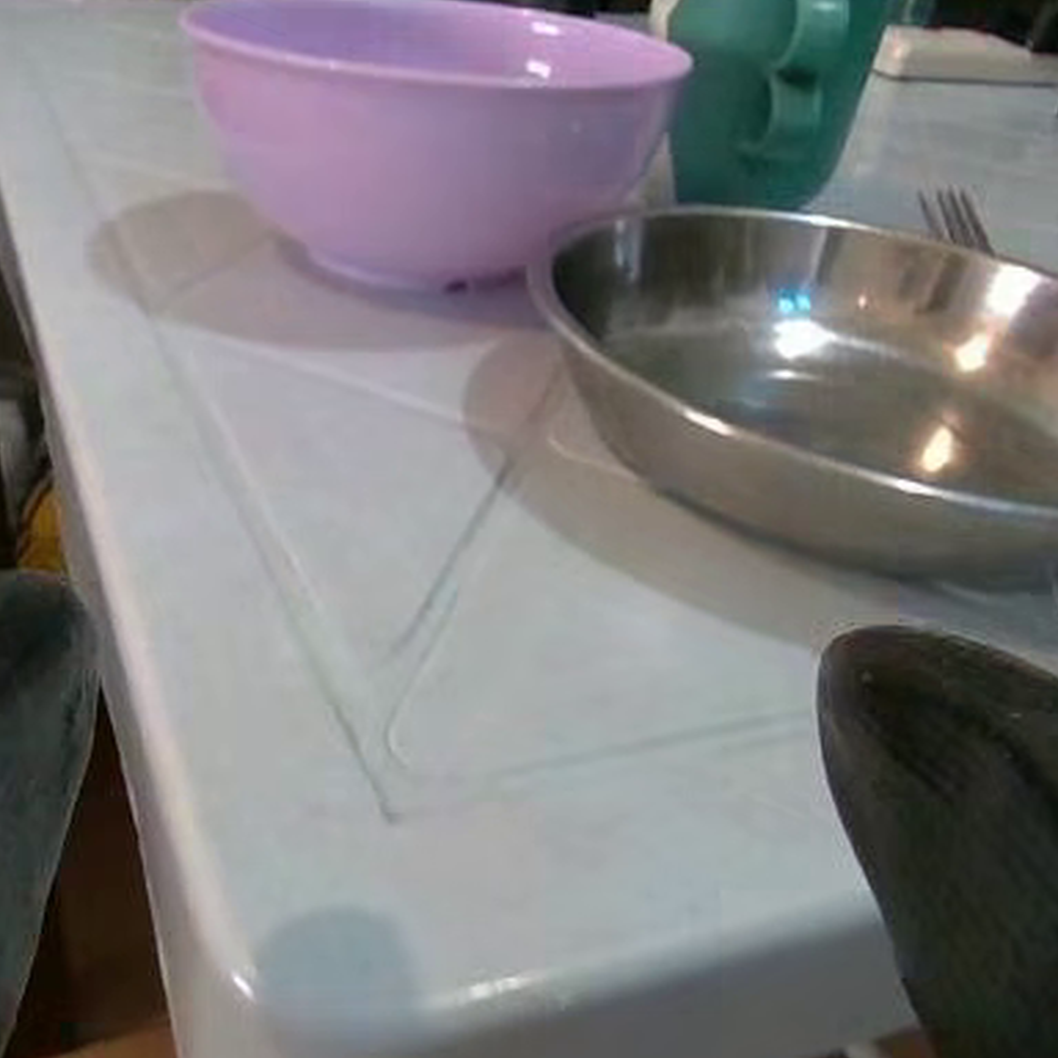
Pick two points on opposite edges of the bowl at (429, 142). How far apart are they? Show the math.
Actual size: about 11.7 cm
Opposite edges: (213, 126), (647, 159)
Size in pixels = sqrt((647 - 213)^2 + (159 - 126)^2) = 435 px
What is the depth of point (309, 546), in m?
0.207
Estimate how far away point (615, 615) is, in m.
0.199
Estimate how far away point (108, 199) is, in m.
0.364
